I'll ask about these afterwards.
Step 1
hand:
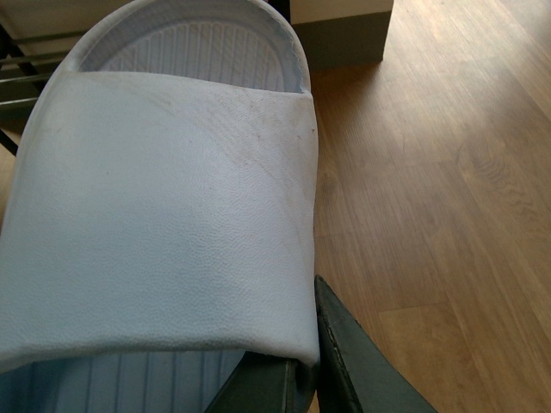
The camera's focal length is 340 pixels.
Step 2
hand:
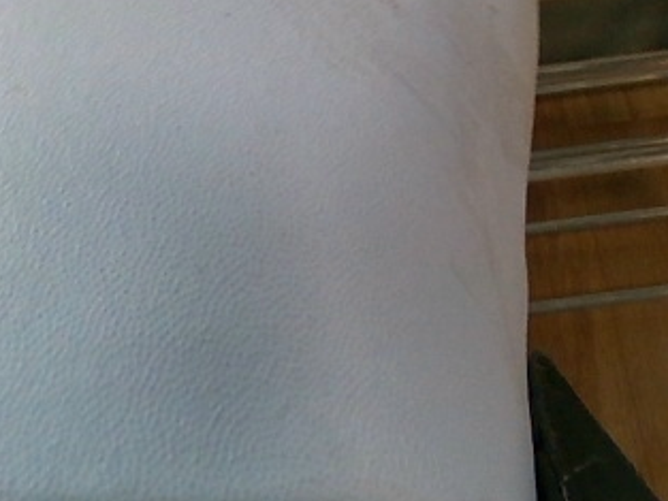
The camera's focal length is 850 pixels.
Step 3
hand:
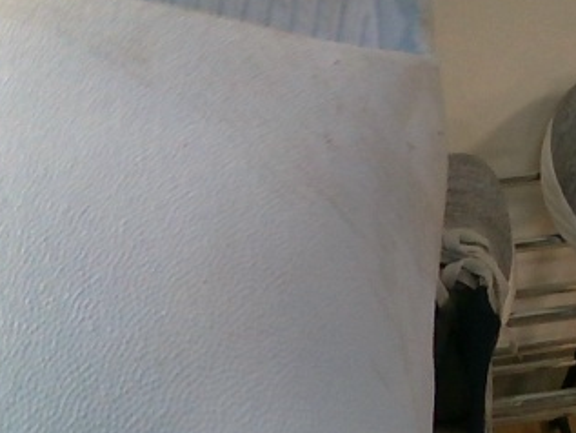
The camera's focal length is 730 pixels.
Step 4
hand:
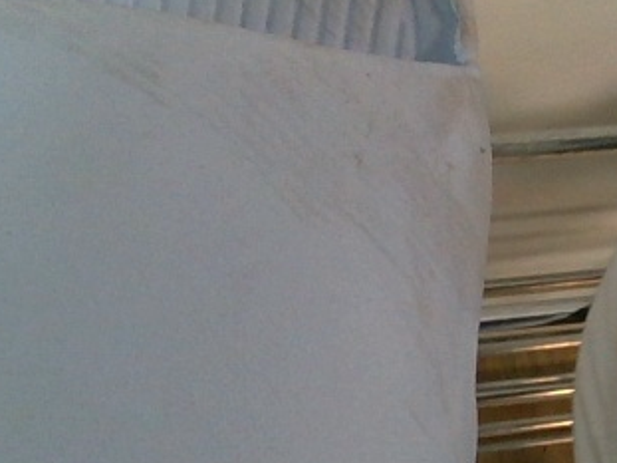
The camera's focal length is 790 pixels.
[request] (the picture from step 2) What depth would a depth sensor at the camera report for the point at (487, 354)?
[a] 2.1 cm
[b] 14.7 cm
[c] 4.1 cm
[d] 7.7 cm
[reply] d
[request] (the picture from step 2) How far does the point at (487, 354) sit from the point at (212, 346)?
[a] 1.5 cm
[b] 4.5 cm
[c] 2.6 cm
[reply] c
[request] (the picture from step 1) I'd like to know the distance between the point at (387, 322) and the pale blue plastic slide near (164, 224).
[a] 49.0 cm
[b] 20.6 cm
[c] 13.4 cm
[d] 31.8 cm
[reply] a
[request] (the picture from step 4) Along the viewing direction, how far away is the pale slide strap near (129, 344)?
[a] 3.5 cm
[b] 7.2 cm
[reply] b
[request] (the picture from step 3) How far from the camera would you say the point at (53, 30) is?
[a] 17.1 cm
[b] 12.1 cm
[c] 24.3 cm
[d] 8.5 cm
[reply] d
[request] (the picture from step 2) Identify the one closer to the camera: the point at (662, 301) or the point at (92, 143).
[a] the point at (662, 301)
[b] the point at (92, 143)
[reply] b
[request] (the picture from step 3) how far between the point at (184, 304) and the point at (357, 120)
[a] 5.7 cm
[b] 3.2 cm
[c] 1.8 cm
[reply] b
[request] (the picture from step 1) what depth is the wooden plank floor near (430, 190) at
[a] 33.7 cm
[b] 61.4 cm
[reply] b
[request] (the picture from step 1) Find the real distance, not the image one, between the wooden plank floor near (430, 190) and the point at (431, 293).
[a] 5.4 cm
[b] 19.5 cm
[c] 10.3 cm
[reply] b
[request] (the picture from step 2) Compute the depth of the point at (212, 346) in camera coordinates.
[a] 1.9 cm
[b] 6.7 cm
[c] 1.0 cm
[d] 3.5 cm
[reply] b
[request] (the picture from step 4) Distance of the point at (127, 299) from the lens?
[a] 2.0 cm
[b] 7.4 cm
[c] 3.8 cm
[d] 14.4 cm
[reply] b
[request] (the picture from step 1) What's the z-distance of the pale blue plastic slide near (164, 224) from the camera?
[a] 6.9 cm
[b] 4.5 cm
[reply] a
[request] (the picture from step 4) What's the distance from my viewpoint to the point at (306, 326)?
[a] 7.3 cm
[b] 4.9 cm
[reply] a
